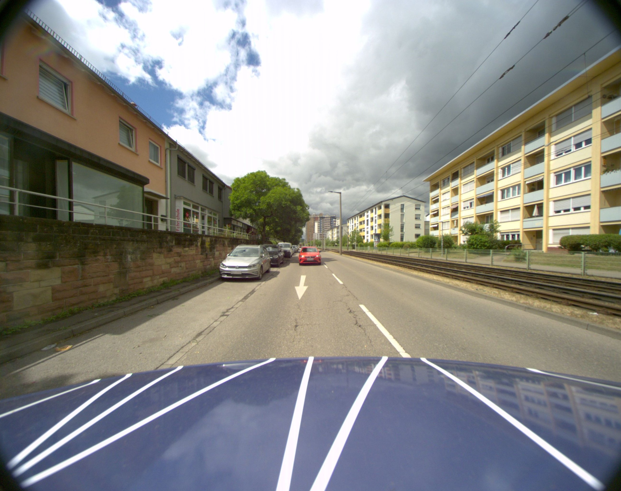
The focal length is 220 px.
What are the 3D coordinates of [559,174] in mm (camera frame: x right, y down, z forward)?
(22787, -6786, 20080)

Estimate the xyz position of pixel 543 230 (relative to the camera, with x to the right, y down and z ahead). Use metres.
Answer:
(22.38, -1.65, 21.01)

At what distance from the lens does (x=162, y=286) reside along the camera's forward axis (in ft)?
23.0

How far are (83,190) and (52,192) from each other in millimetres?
856

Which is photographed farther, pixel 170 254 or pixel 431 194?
pixel 431 194

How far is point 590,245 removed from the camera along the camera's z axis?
1542 centimetres

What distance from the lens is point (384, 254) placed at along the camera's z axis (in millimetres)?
32203

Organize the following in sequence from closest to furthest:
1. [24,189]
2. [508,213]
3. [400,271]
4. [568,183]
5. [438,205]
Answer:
1. [24,189]
2. [400,271]
3. [568,183]
4. [508,213]
5. [438,205]

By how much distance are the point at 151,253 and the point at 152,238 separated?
0.43 m

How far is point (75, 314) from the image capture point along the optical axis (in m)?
4.43

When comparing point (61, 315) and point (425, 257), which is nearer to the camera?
point (61, 315)

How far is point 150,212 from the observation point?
40.6 ft

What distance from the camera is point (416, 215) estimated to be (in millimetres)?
60886

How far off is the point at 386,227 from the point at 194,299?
5210 centimetres

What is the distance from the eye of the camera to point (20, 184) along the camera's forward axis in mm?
6631

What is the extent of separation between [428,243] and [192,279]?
99.1 feet

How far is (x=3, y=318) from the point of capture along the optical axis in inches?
134

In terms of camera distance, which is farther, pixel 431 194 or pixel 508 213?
pixel 431 194

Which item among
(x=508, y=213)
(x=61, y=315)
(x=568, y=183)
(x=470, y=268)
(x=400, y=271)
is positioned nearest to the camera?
(x=61, y=315)

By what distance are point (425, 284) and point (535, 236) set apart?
2462 centimetres

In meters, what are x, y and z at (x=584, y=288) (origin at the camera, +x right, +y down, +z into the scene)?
(9.75, 1.44, 7.80)

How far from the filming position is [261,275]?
9.97m

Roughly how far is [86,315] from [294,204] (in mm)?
16382
